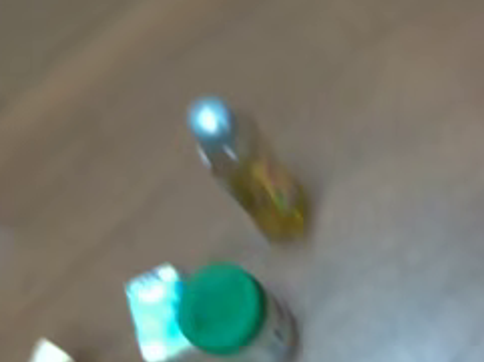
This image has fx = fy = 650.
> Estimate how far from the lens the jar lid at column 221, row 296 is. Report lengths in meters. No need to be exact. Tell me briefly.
The depth is 0.48 m.
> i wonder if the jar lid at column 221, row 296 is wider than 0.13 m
no
